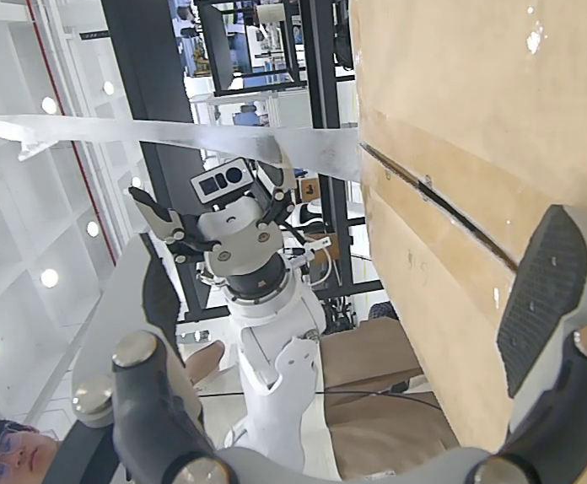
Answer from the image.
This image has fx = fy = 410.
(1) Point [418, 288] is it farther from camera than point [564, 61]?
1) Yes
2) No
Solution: 1
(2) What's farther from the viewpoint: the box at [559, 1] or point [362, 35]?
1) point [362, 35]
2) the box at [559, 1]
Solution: 1
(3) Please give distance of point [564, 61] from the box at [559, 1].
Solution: 1.3 cm
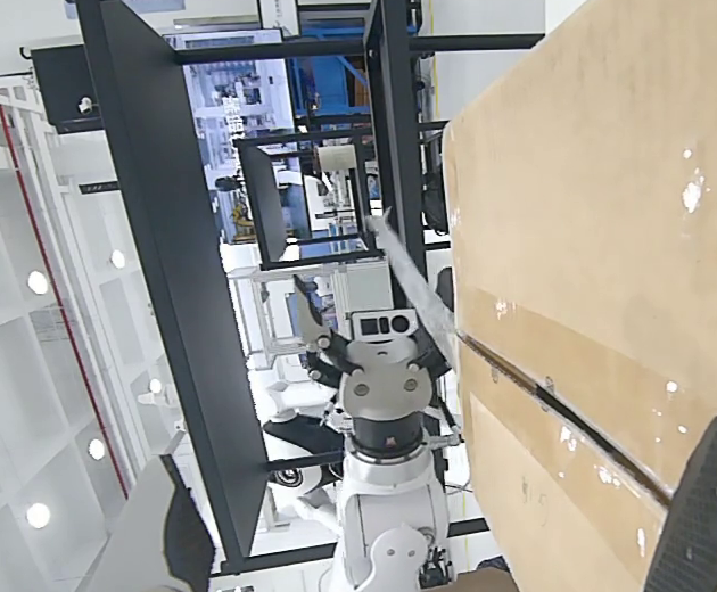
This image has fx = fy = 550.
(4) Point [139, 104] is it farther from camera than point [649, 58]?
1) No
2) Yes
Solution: 2
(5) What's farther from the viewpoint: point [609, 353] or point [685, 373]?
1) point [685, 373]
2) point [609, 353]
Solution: 2
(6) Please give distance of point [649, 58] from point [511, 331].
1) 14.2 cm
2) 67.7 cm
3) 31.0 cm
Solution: 1
